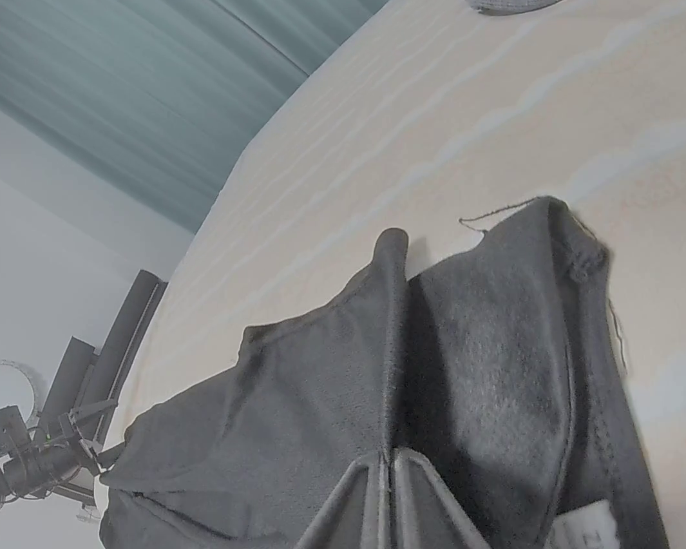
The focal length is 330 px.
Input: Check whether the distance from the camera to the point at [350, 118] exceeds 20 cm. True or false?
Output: True.
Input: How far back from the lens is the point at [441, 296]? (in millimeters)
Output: I'd say 121 mm.
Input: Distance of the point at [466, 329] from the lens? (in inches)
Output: Somewhere near 4.2 in.
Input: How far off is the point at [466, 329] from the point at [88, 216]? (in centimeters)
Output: My estimate is 271.4 cm.
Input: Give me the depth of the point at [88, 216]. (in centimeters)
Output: That's 204.9 cm.
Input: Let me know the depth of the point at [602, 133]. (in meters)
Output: Maybe 0.104 m.
